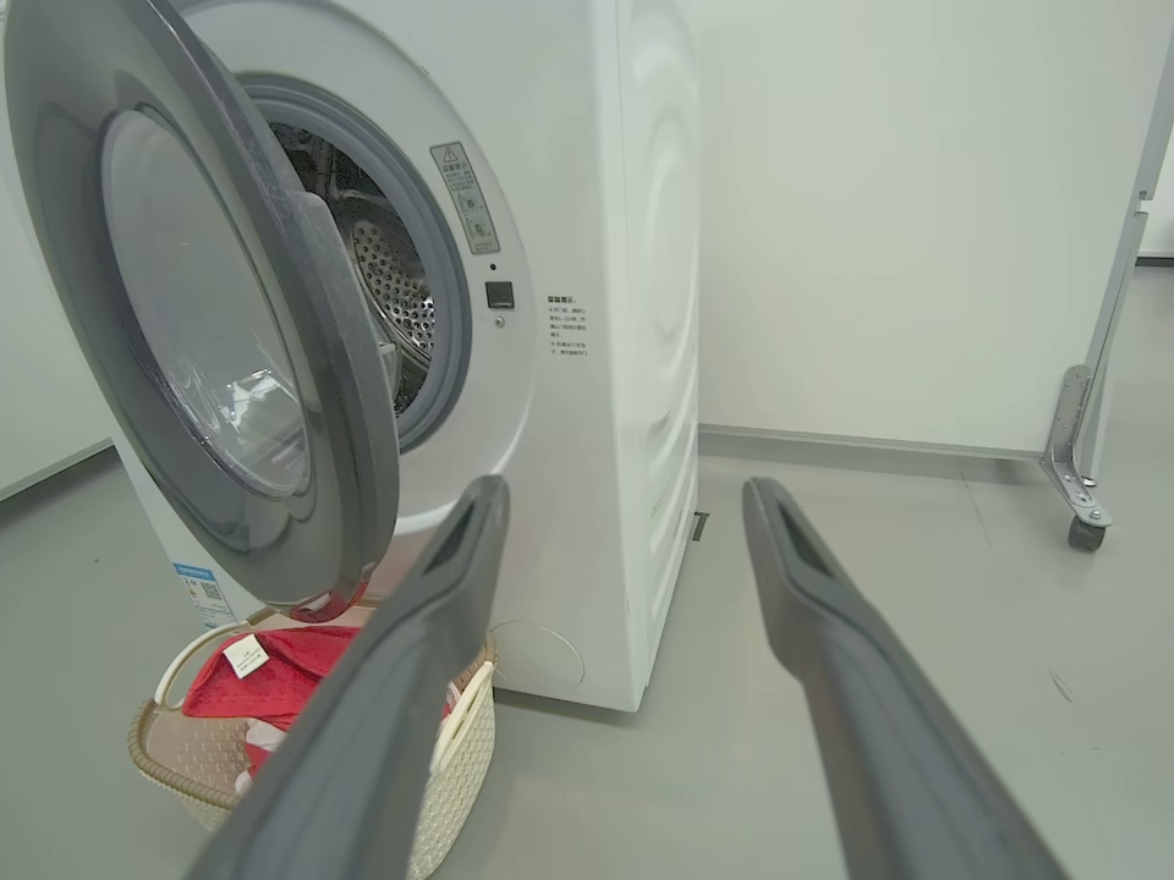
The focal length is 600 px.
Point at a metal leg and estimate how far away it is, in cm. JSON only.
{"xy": [1057, 462], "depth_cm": 94.9}
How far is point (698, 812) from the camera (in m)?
0.569
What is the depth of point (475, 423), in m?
0.541
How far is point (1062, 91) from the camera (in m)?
0.751
